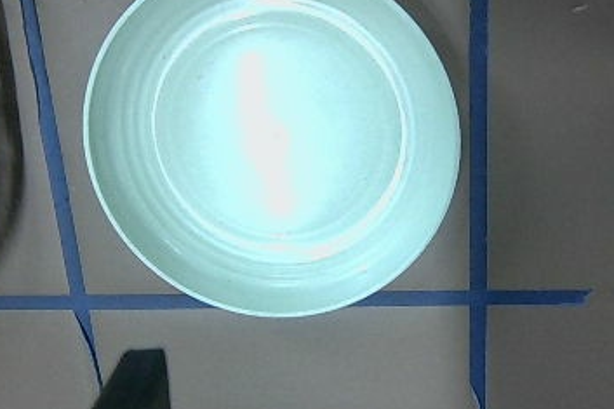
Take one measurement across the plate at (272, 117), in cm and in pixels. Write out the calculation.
Actual size ≈ 19.6 cm
Edge pixels: (84, 134), (458, 134)
Apparent size = 458 - 84 = 374 px
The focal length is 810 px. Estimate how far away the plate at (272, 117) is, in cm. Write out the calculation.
Distance from the camera = focal length · actual size / apparent size = 810 · 19.6 / 374 = 42.4 cm
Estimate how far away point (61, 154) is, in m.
0.46
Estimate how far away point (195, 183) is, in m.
0.45
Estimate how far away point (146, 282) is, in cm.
48.1
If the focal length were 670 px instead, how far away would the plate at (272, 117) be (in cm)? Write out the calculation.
Distance from the camera = focal length · actual size / apparent size = 670 · 19.6 / 374 = 35.1 cm
